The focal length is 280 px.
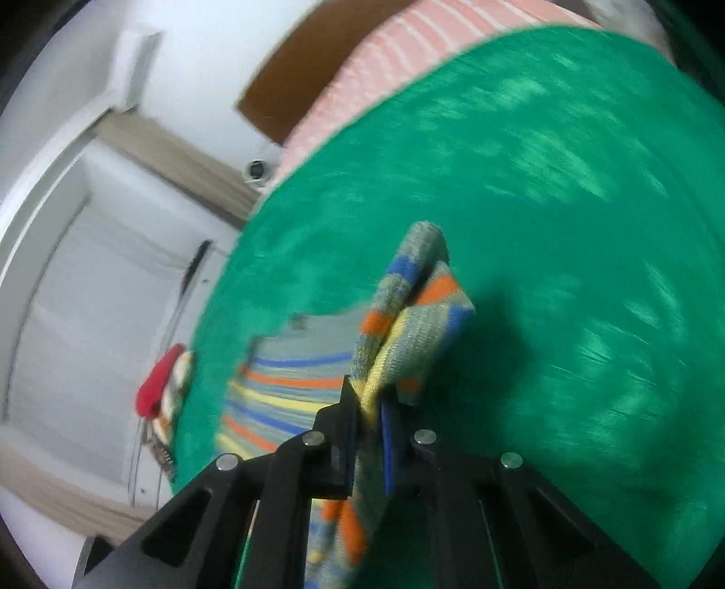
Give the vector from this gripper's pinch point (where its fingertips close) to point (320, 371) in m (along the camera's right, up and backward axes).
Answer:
(-0.045, -0.024, -0.126)

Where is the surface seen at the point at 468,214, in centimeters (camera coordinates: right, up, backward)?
(8.7, 8.0, -21.7)

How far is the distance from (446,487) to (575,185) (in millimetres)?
208

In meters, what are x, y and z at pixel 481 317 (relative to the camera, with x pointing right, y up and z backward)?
(0.075, -0.006, -0.170)

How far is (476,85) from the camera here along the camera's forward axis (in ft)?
1.00

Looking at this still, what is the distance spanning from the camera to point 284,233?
577mm

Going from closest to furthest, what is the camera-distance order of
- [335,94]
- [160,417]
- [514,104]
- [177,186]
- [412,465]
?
[412,465] → [514,104] → [160,417] → [335,94] → [177,186]

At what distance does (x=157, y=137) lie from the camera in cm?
142.0

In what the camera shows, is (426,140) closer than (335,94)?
Yes

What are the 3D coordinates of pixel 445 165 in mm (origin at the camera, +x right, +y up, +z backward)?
(88, 159, -272)

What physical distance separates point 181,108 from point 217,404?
219.9 centimetres

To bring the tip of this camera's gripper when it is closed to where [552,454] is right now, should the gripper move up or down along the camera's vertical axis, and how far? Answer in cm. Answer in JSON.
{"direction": "down", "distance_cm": 3.7}

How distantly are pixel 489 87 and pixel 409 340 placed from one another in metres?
0.41

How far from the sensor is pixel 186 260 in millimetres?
1937

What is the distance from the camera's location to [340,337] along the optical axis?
26.0 cm

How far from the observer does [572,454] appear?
9.4 centimetres

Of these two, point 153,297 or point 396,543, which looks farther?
point 153,297

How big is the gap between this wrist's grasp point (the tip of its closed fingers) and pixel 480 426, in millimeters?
71

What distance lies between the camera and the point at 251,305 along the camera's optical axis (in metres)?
0.51

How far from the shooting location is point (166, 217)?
167.7 cm

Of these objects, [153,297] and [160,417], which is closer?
[160,417]

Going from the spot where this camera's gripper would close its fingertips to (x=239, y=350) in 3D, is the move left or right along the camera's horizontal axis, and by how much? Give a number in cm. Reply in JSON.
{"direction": "left", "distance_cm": 22.7}

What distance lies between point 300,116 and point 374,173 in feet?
4.66

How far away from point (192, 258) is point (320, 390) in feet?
7.36

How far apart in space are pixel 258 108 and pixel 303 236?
156.4 centimetres

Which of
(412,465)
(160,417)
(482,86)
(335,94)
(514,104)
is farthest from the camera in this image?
(335,94)

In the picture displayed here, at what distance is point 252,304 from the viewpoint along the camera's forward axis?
0.51 m
